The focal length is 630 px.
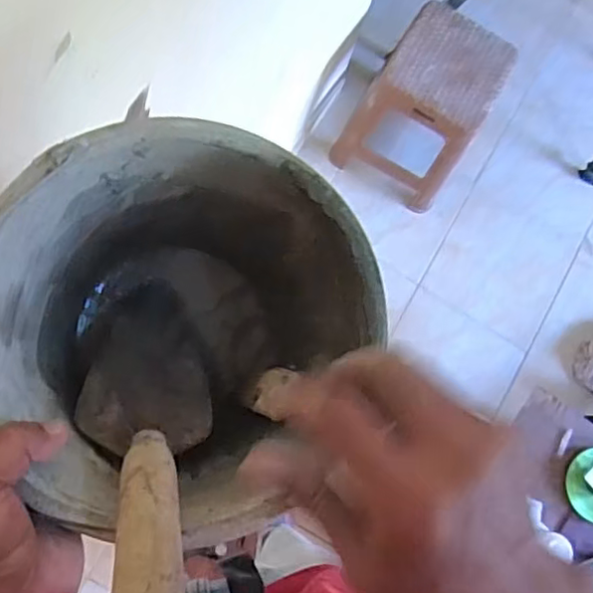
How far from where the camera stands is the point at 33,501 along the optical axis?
0.34 metres

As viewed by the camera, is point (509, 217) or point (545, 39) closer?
point (509, 217)

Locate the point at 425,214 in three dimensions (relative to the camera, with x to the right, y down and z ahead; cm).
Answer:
(40.0, -25.5, 196.6)

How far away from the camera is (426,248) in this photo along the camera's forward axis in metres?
1.96

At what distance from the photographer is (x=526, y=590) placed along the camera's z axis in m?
0.25

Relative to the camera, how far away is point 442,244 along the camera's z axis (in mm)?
1969

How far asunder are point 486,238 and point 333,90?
2.140ft

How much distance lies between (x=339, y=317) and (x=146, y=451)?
15.2cm

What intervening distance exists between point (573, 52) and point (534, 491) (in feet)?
4.57

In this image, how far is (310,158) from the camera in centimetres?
185.3

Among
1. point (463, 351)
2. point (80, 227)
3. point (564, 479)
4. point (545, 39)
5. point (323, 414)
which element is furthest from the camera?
point (545, 39)

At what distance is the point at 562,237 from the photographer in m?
2.01

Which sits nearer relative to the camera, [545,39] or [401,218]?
[401,218]

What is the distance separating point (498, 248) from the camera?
6.485ft

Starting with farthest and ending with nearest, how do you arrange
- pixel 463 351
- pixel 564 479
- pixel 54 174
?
1. pixel 463 351
2. pixel 564 479
3. pixel 54 174

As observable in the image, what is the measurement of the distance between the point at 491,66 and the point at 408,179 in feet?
1.36

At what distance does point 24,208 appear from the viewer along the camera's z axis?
362mm

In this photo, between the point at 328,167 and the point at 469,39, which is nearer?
the point at 469,39

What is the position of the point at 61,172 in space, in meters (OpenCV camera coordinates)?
(-0.136, -0.072, 0.366)

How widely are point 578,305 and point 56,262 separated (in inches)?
74.07

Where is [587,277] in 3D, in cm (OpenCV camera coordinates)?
(92.4, -6.1, 201.0)

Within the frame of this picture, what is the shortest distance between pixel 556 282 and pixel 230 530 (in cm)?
184.0

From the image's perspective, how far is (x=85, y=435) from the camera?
411mm
